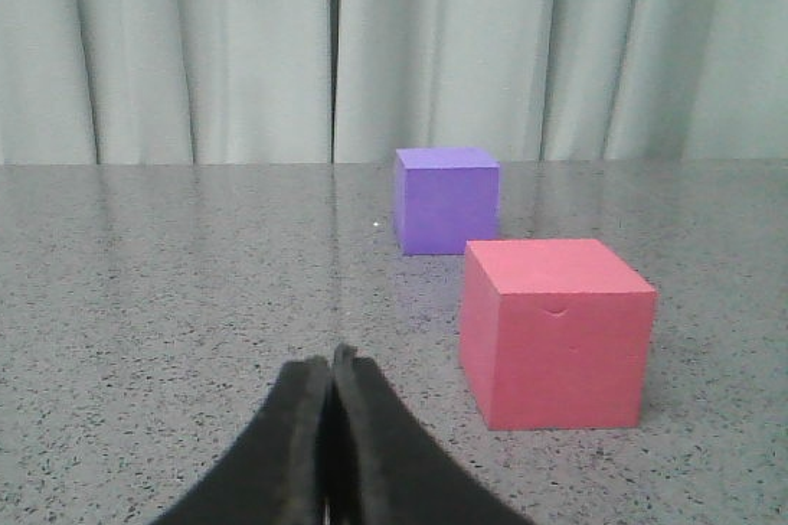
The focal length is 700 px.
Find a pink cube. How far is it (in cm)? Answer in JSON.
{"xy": [555, 310], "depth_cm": 26.7}
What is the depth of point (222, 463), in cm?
8.2
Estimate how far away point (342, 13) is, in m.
0.671
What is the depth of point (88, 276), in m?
0.446
